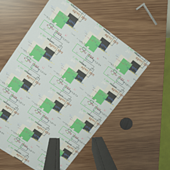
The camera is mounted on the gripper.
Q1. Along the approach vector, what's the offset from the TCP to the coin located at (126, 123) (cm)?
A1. 15.8 cm

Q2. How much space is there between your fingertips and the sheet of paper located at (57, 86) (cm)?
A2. 16.3 cm

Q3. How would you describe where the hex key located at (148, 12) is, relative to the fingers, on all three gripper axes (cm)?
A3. right 13.7 cm, up 12.2 cm, forward 16.8 cm

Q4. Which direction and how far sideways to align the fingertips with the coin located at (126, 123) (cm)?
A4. right 11.2 cm

